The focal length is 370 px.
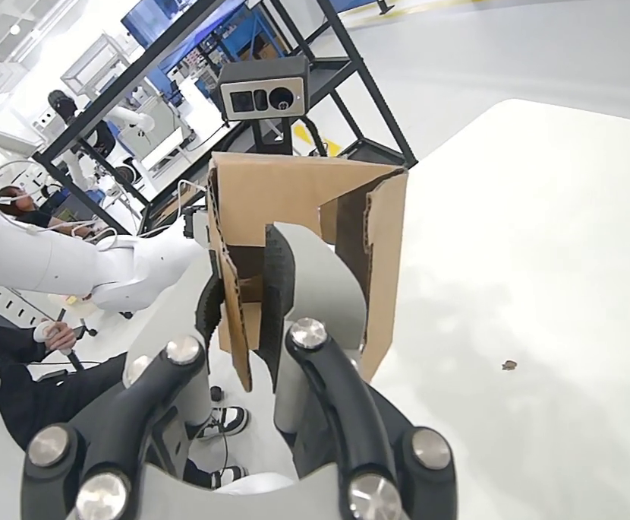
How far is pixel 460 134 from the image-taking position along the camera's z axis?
2.337ft

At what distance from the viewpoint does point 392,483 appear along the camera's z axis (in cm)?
6.6

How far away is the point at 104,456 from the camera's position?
0.06 meters

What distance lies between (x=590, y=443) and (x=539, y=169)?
37.0 centimetres

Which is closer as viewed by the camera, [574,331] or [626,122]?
[574,331]

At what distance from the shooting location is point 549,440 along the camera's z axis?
36.5 cm

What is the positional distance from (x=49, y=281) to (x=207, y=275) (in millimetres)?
440

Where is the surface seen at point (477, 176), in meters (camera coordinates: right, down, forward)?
(0.254, -0.128, 0.623)

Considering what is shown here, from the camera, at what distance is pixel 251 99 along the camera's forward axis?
268 millimetres

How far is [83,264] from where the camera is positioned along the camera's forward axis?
45.2cm

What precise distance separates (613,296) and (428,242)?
227 mm

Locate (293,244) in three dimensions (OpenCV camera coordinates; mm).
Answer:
(-7, -3, 107)

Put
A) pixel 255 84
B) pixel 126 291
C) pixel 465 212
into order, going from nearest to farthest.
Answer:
pixel 255 84 < pixel 126 291 < pixel 465 212

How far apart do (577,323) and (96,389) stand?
104.5 cm

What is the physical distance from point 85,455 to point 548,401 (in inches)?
16.62

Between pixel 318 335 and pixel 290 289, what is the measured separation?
0.73 inches

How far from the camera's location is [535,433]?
1.226ft

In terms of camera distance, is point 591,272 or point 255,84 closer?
point 255,84

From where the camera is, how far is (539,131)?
0.62 m

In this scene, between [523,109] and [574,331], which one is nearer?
[574,331]

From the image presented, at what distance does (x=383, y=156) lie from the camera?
110.6 cm

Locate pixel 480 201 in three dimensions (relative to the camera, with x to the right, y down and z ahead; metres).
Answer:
(0.242, -0.084, 0.588)

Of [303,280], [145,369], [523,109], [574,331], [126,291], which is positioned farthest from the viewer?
[523,109]
